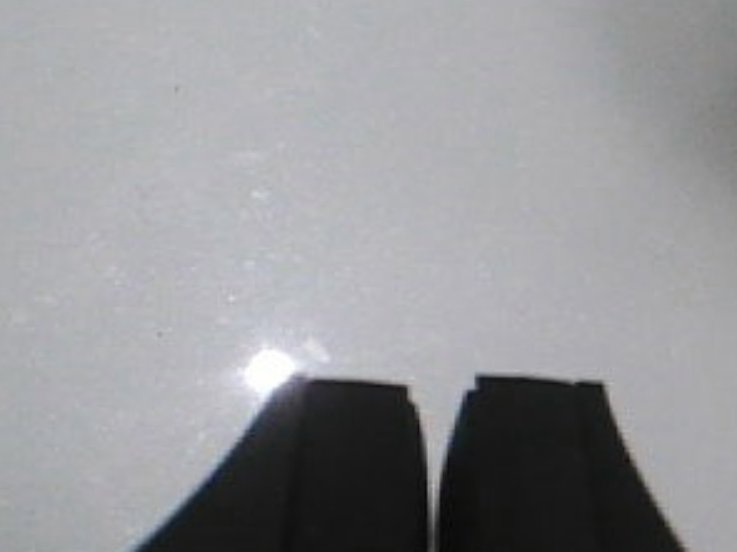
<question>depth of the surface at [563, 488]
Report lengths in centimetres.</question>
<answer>9.9cm, roughly.</answer>
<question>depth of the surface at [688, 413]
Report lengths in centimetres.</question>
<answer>33.9cm, roughly.</answer>
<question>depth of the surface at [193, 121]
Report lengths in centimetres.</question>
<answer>39.6cm, roughly.</answer>
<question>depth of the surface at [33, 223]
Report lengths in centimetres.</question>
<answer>36.8cm, roughly.</answer>
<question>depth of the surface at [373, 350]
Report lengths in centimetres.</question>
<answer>34.7cm, roughly.</answer>
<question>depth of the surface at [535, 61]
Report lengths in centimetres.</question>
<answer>42.2cm, roughly.</answer>
